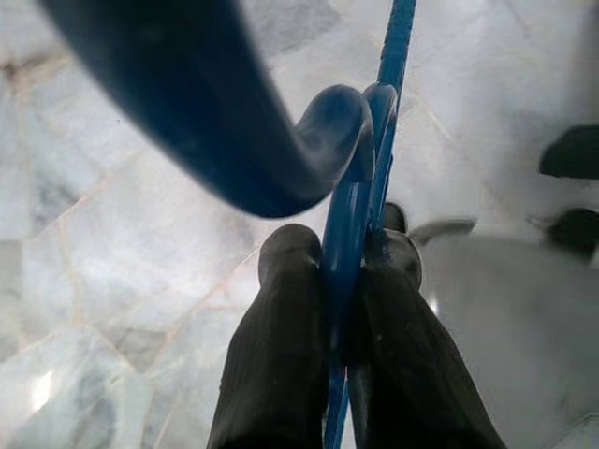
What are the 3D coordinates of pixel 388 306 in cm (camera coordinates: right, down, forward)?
(1.5, 1.5, 6.9)

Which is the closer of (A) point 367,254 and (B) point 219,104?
(B) point 219,104

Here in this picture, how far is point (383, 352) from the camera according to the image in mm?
62

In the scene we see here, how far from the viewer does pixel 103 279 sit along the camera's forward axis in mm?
679

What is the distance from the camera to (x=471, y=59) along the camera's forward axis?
57.1 centimetres

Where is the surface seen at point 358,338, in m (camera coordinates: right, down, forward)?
(0.010, 0.021, 0.070)

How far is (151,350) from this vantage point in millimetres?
681

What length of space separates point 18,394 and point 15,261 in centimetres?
25.6

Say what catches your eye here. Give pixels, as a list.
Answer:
- blue plastic hanger (351, 214)

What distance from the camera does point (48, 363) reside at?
2.326 feet

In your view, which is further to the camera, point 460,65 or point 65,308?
point 65,308

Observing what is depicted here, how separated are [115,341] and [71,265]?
0.161 meters

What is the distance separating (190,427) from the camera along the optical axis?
696 millimetres

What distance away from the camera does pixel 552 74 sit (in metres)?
0.562

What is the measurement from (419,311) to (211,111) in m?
0.049

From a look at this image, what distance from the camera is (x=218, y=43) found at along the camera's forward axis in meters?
0.062

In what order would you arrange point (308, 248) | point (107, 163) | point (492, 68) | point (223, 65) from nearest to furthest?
1. point (223, 65)
2. point (308, 248)
3. point (492, 68)
4. point (107, 163)

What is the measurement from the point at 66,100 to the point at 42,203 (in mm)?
190
